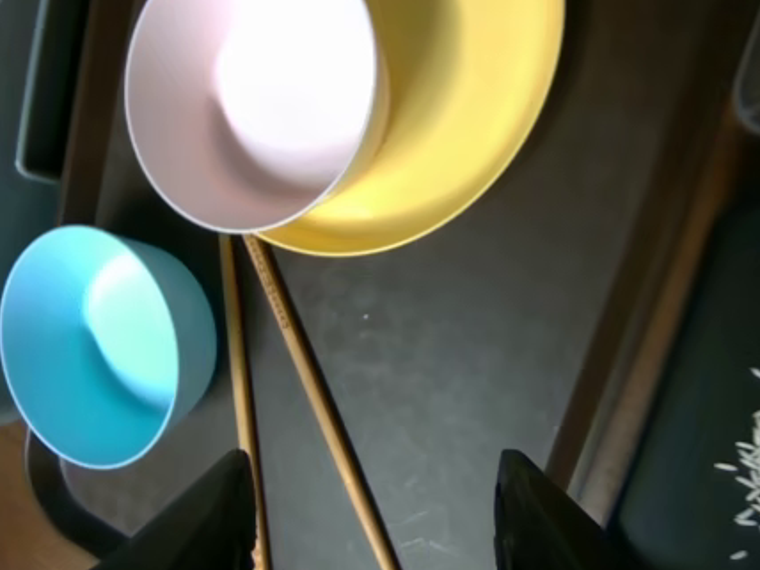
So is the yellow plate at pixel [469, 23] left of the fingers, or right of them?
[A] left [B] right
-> B
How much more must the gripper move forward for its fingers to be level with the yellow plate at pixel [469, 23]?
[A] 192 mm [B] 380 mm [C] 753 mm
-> A
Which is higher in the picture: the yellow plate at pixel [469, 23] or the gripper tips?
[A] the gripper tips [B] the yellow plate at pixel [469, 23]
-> B
